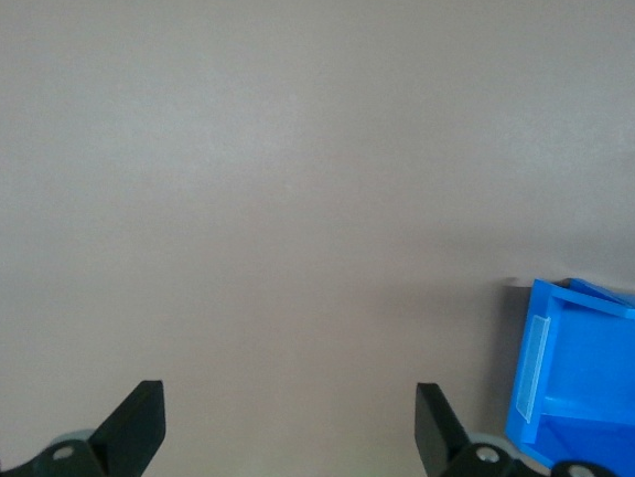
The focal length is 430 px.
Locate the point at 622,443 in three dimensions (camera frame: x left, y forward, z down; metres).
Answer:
(-0.454, 0.624, 0.305)

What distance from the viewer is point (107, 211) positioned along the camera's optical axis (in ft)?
2.202

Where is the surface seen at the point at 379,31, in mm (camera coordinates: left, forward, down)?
(-88, 610, -293)

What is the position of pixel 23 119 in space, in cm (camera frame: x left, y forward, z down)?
(45.6, 66.1, -18.4)

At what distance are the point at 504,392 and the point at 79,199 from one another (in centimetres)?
73.6

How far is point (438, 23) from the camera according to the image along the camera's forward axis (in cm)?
60.4

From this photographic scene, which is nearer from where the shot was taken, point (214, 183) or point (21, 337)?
point (214, 183)

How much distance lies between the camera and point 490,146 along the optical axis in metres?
0.620

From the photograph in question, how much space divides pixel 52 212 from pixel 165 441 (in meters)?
0.422

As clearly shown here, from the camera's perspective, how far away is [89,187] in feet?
2.191

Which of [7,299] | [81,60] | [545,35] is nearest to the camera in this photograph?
[545,35]

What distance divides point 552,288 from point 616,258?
136mm

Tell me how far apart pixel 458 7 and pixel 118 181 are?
0.561 meters

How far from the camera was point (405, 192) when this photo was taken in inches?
25.06

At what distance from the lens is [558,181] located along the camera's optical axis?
62.0cm

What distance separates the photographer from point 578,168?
2.019 ft

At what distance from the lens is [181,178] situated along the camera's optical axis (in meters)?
0.657

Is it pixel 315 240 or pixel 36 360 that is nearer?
pixel 315 240

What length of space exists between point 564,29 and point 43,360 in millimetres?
953

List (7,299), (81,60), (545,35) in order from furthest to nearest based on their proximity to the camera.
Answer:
(7,299), (81,60), (545,35)

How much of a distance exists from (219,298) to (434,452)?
0.585 metres

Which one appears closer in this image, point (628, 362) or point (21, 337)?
point (628, 362)

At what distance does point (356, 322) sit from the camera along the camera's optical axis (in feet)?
2.187
